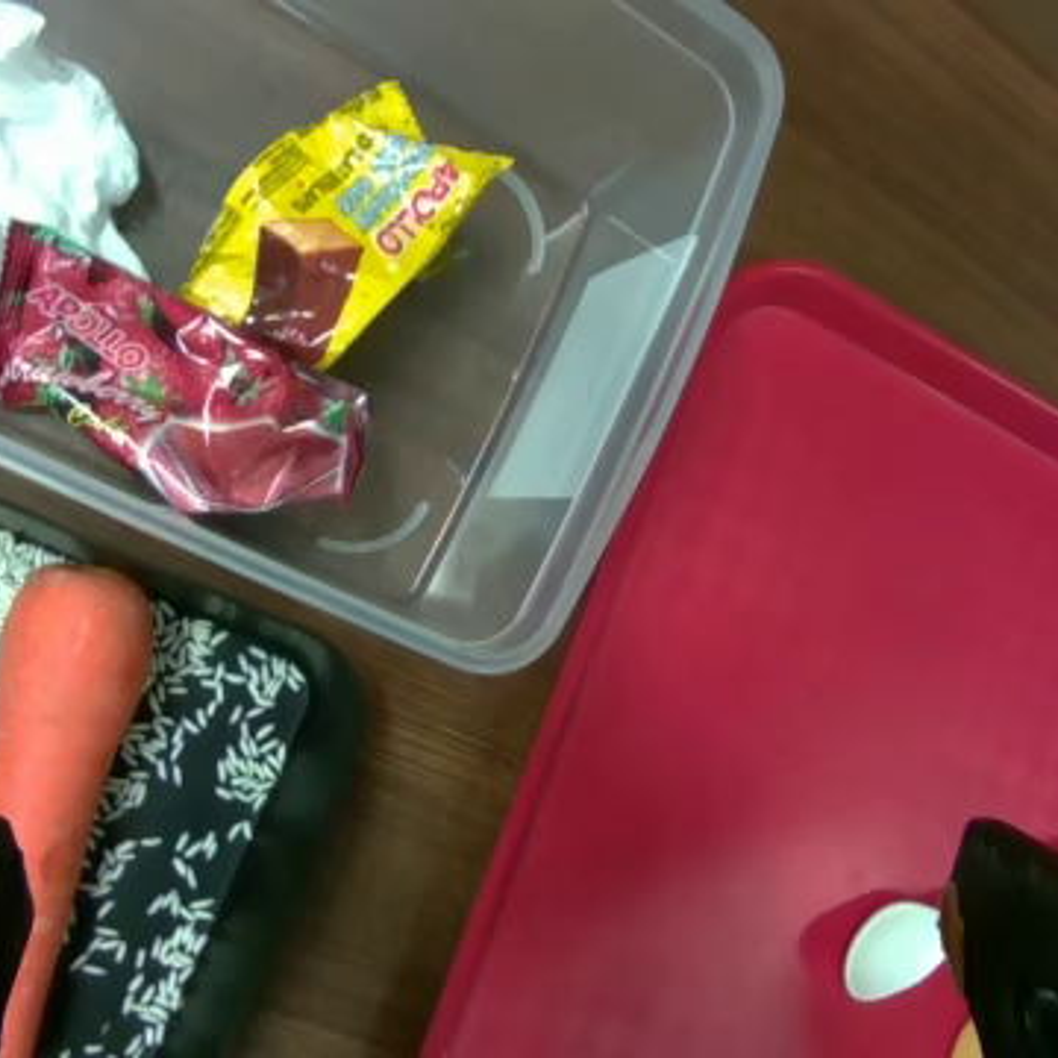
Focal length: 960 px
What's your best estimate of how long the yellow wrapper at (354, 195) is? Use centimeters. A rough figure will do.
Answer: 8 cm.
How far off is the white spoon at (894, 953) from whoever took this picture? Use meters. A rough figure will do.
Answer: 0.36 m.
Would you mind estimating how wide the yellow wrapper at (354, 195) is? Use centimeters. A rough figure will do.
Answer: 5 cm.
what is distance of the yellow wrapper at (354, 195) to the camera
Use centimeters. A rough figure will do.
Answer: 28 cm.
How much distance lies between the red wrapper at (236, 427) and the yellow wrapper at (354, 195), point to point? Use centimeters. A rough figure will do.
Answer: 8 cm.
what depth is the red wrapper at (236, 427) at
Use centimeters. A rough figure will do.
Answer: 26 cm.
